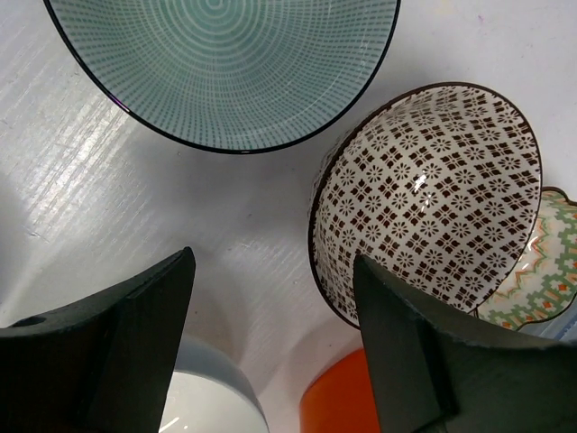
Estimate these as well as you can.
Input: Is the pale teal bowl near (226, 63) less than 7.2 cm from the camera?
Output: no
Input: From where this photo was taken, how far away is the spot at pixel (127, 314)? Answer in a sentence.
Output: The camera is 8.9 cm from the spot at pixel (127, 314).
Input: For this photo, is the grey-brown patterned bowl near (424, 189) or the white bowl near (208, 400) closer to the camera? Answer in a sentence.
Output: The white bowl is the nearer one.
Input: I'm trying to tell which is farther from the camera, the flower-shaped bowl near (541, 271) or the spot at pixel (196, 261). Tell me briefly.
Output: the flower-shaped bowl near (541, 271)
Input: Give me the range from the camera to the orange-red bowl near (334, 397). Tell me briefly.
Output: About 21.5 cm.
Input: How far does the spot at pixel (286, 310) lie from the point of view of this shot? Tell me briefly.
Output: About 21.9 cm from the camera.
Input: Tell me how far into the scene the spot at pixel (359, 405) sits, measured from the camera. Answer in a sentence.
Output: I'd say 20.1 cm.
